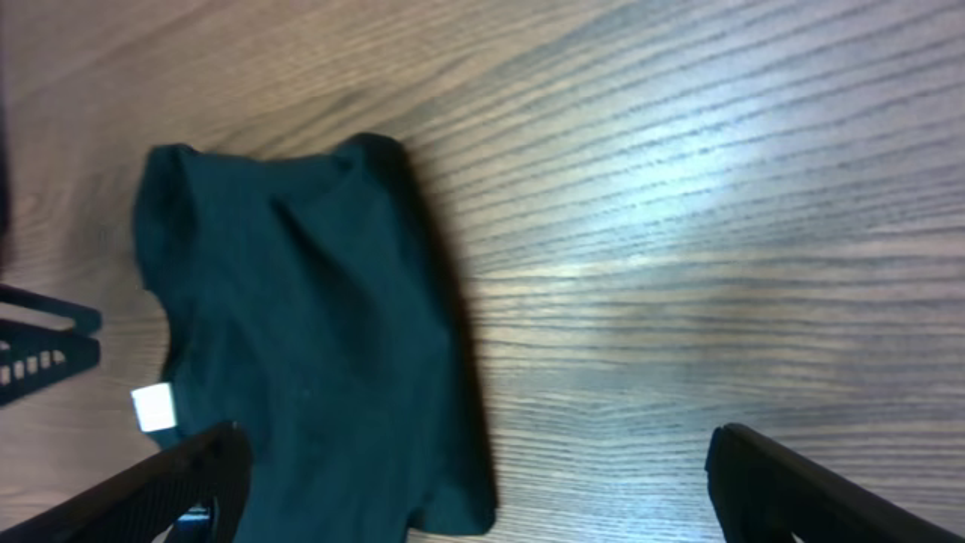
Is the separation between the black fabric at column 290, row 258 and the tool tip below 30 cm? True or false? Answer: True
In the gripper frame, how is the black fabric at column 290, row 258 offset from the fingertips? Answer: 11.1 cm left, 4.2 cm down and 18.9 cm forward
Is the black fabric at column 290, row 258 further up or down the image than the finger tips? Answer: Up
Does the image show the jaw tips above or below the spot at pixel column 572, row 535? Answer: Above
